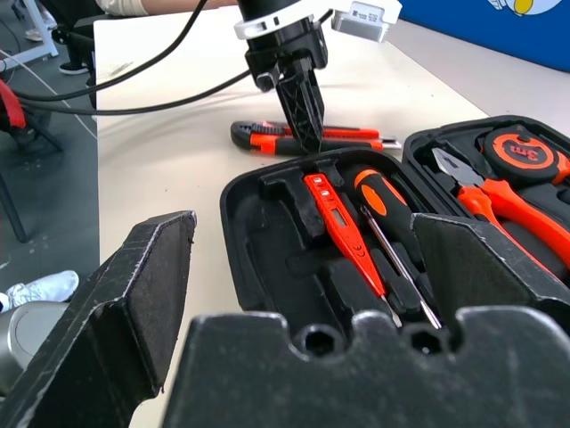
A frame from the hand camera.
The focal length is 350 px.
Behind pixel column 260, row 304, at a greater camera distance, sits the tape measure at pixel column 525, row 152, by 0.08 m.
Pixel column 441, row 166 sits 0.27 m from the camera.
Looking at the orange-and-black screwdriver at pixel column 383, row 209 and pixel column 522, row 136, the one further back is pixel column 522, row 136.
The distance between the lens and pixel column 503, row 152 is 0.28 m.
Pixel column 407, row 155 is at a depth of 0.27 m.
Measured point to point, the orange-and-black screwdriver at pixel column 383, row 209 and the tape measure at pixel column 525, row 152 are 0.14 m apart.
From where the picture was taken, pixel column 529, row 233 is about 0.23 m away.
